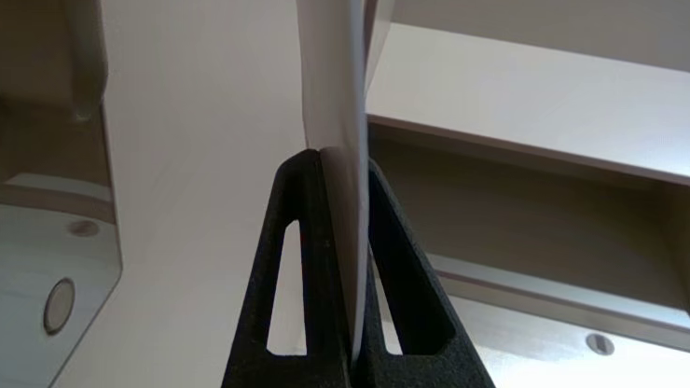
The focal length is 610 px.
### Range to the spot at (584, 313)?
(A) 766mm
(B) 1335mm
B

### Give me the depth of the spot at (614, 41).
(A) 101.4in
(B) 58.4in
B

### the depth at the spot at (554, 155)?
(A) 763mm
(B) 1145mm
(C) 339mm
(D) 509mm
B

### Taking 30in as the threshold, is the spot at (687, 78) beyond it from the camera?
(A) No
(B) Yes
B

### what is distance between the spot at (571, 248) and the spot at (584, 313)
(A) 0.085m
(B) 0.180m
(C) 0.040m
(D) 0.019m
B

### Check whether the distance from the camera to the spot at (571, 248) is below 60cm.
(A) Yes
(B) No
B

